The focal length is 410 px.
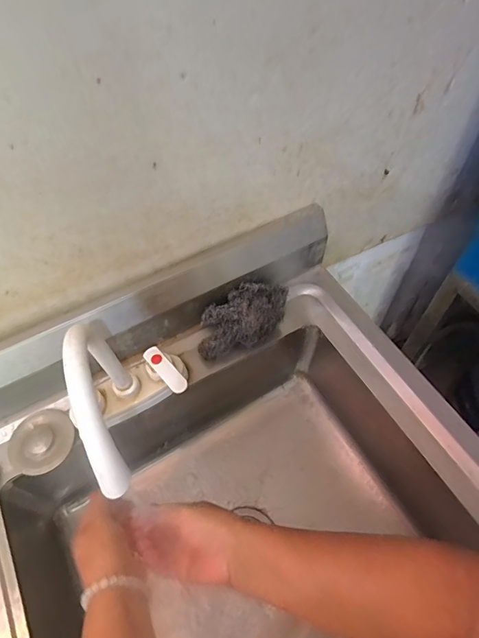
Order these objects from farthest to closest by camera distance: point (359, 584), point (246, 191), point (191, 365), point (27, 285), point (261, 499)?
point (261, 499) > point (191, 365) > point (246, 191) > point (27, 285) > point (359, 584)

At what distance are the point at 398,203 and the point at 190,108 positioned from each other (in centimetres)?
47.3

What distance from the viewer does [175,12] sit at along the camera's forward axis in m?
0.350

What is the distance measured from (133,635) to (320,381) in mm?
494

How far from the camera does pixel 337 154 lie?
1.895 feet

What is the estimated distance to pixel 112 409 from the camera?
1.782 feet

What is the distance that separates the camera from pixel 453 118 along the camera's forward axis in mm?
630

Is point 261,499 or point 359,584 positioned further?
point 261,499

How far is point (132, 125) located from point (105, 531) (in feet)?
1.326

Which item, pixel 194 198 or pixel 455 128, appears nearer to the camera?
pixel 194 198

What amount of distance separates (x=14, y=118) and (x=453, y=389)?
1.444 meters

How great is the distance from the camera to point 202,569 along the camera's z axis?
1.348ft

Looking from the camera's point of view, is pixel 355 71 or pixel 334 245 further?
pixel 334 245

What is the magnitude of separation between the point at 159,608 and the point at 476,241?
78.2 centimetres

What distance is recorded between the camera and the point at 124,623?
1.117 feet

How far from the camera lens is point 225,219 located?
1.868 feet

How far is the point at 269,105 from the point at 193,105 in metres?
0.094

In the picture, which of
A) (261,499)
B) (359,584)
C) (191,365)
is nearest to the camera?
(359,584)

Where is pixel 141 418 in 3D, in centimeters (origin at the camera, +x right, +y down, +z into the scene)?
(-17.7, 17.9, 73.6)

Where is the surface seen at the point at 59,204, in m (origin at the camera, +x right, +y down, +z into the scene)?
(-0.189, -0.120, 0.429)

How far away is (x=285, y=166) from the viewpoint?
1.806ft

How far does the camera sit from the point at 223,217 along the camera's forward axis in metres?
0.563

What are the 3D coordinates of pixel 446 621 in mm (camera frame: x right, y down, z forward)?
(153, 225, 304)
